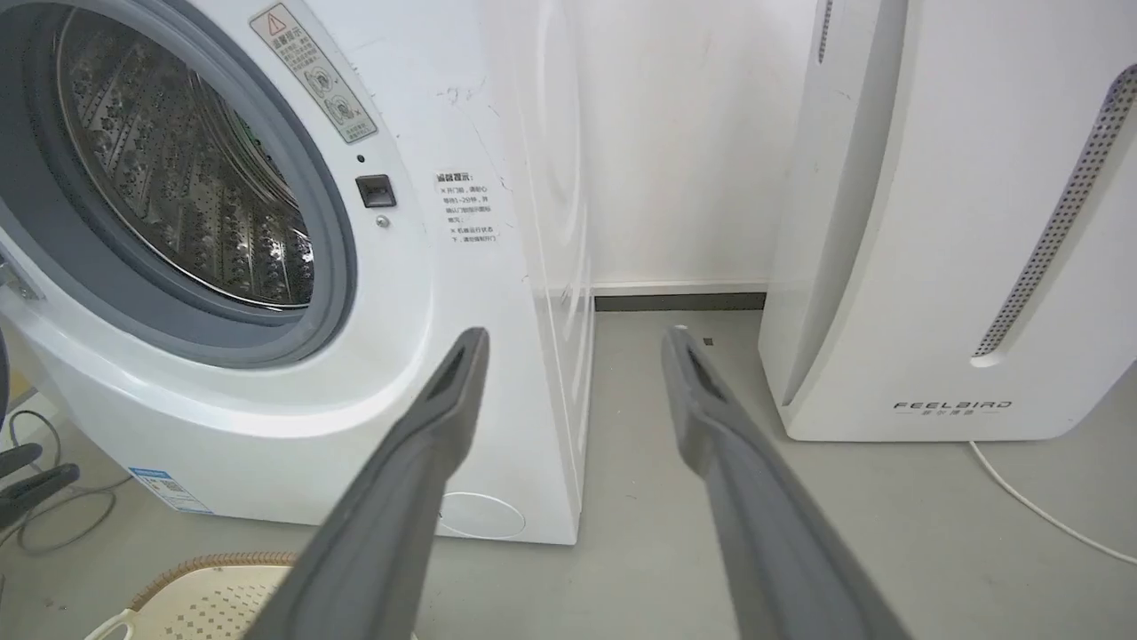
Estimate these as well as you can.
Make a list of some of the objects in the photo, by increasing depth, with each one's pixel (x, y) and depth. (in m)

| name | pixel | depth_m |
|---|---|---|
| white air purifier | [956, 260] | 0.421 |
| beige laundry basket | [213, 596] | 0.454 |
| white washing machine | [239, 239] | 0.653 |

